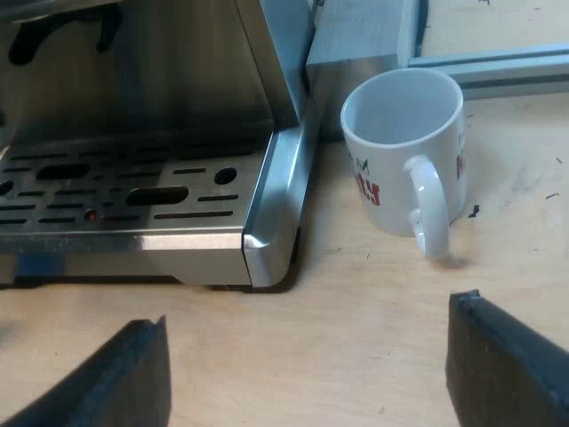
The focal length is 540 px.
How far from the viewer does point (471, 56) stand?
48.3 centimetres

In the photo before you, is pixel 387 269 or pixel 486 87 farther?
pixel 486 87

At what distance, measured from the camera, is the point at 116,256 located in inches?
16.32

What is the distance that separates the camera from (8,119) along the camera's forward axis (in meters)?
0.510

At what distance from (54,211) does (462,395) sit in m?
0.421

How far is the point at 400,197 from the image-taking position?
14.79 inches

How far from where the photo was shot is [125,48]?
0.424 m

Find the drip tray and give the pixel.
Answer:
(133, 191)

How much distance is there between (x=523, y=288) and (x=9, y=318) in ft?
1.350

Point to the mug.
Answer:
(404,142)

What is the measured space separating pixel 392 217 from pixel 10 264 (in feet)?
1.031

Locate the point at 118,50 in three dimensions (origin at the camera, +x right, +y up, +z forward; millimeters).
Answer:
(-135, 134, 426)

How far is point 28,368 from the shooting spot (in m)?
0.429

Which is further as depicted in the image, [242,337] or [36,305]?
[36,305]

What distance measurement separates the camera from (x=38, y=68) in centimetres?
45.5

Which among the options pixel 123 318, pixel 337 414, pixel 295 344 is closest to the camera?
pixel 337 414

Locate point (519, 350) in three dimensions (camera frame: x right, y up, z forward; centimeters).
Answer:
(3.6, -2.0, 8.6)

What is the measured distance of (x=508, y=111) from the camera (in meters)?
0.472

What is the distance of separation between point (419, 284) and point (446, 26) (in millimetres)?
328
